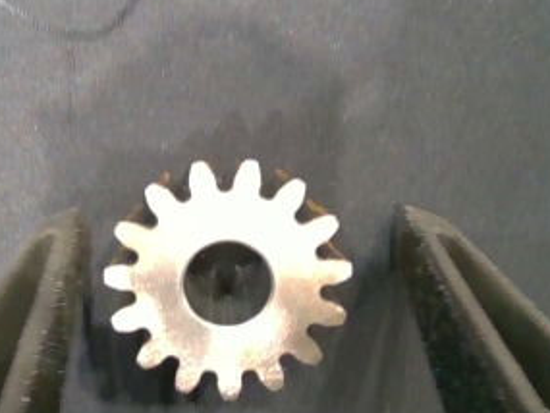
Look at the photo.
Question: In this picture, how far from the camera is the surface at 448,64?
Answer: About 130 millimetres.

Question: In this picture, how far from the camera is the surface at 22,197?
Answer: About 124 millimetres.

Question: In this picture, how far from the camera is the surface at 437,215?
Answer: About 133 millimetres.

